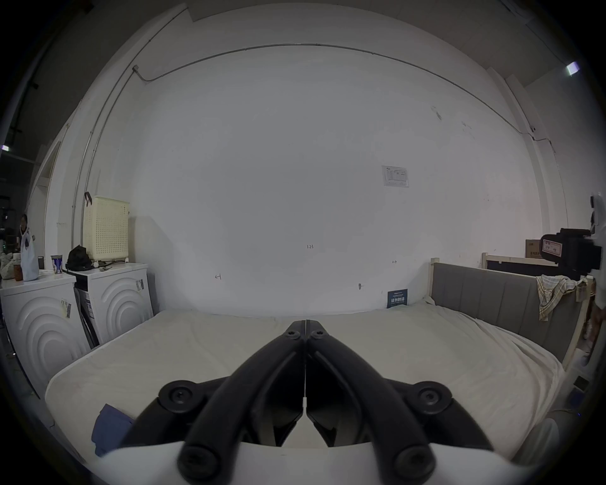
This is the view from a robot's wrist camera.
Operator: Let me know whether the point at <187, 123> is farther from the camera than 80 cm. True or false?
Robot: true
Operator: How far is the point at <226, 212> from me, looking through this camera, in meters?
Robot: The point at <226, 212> has a depth from the camera of 1.155 m.
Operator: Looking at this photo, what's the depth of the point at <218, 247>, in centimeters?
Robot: Seen from the camera, the point at <218, 247> lies at a depth of 115.3 cm.
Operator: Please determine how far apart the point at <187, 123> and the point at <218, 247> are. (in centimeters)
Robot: A straight line from the point at <187, 123> to the point at <218, 247> would be 116.2 cm long.
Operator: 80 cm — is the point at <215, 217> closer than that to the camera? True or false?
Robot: false
